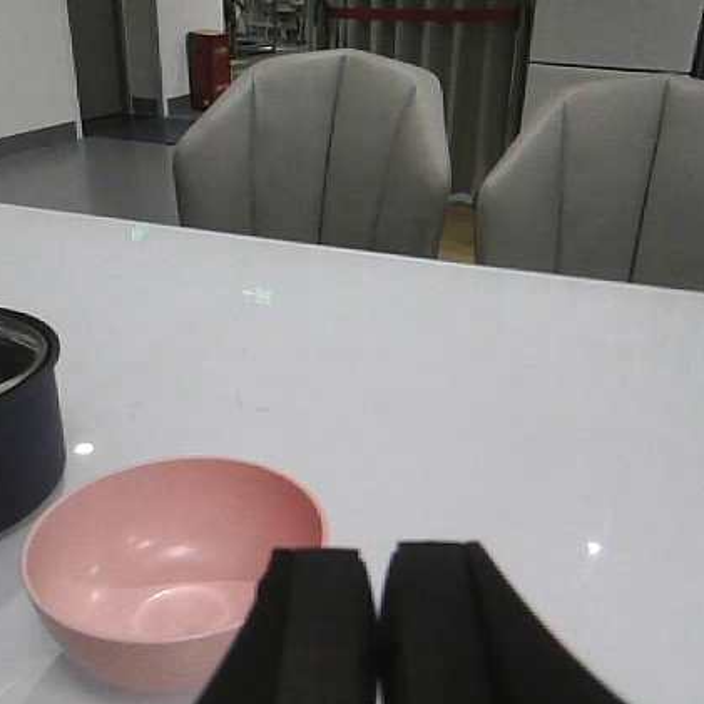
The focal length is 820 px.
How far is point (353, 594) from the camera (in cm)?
10.0
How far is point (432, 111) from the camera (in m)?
1.31
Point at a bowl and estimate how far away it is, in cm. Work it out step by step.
Position in the image: (146, 564)
Endpoints: (72, 658), (241, 461)
Size in pixels = √((241 − 72)² + (658 − 461)²) = 260 px
True size ≈ 12.9 cm
Distance from the camera = focal length × true size ÷ size in pixels = 820 × 12.9 ÷ 260 = 40.7 cm
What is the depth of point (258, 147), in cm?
141.1
